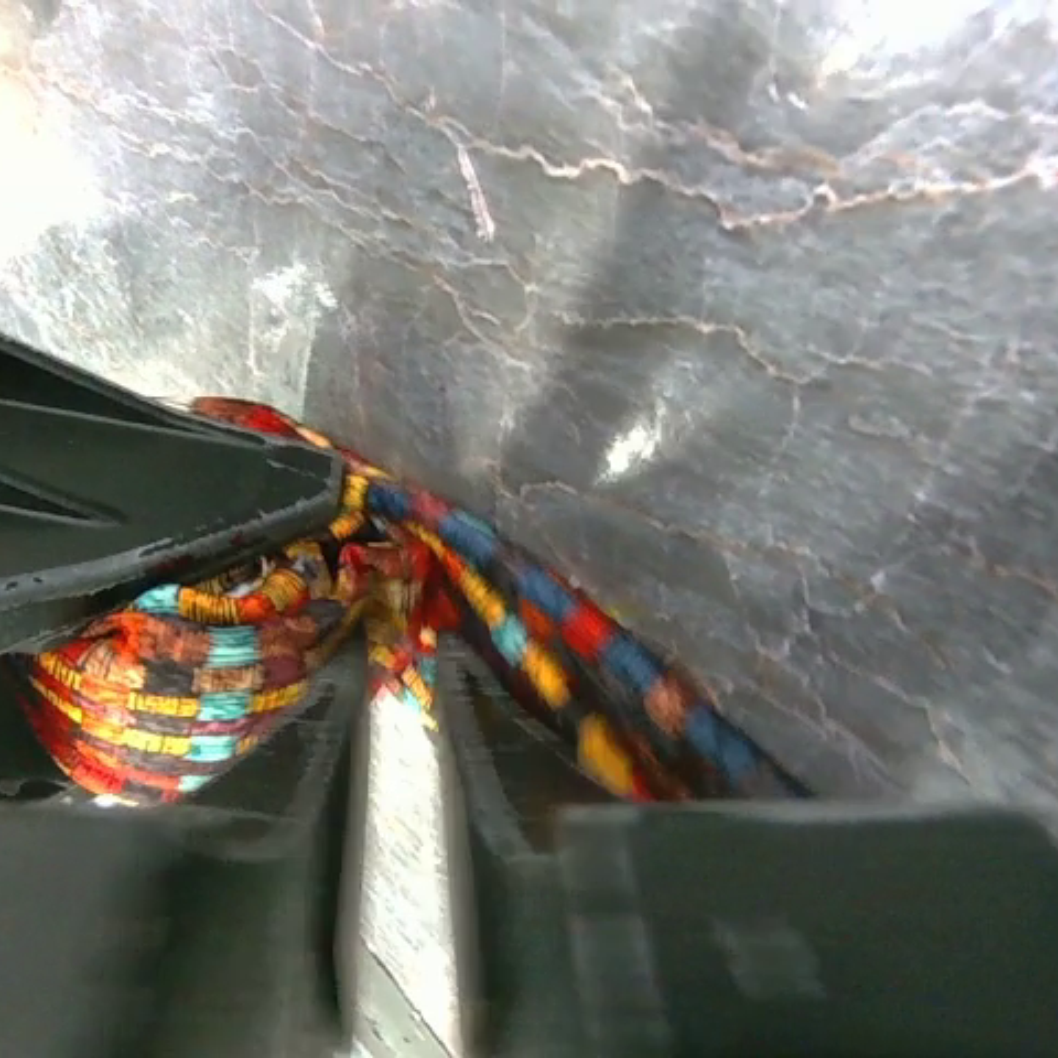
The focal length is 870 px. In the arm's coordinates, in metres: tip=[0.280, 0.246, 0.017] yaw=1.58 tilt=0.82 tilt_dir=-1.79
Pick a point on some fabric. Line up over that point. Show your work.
Fabric: pixel (173, 684)
Where the gripper would land: (405, 651)
Offset right in the picture ≈ -0.008 m
Offset up in the picture ≈ 0.016 m, ignoring height (the point only appears below the landing spot because of the viewpoint)
Picture right, in the arm's axes = (cos(yaw), sin(yaw)) = (cos(1.58), sin(1.58)) = (-0.009, 1.000)
Picture up, in the arm's axes = (-sin(yaw), cos(yaw)) = (-1.000, -0.009)
Move = offset right · picture right + offset up · picture up = -0.008 · (-0.009, 1.000) + 0.016 · (-1.000, -0.009) = (-0.016, -0.008) m
New position = tip + move = (0.280, 0.246) + (-0.016, -0.008) = (0.264, 0.238) m
Length of the move = √((-0.016)² + (-0.008)²) = 0.018 m
Lined up before moving (within 0.02 m)? 0.018 < 0.02, so yes
